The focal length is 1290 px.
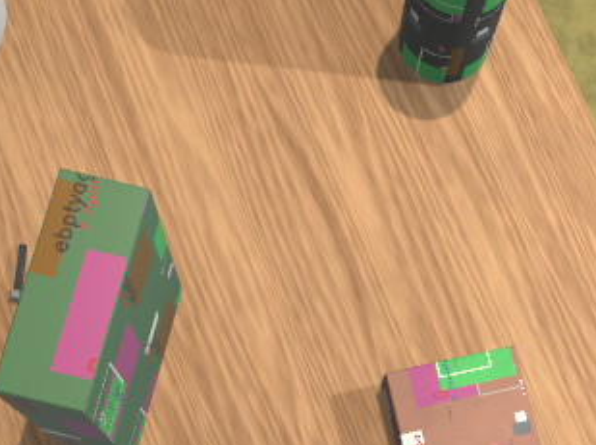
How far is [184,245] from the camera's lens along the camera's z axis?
72.2 centimetres

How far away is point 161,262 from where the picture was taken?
2.040 feet

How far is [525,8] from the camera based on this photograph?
0.77 m

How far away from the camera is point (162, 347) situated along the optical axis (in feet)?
2.27

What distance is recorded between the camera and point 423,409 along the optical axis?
2.183 feet

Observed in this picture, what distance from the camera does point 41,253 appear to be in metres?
0.54

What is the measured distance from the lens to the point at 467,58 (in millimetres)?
719

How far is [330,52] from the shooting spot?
29.82 inches

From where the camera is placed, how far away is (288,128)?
743mm
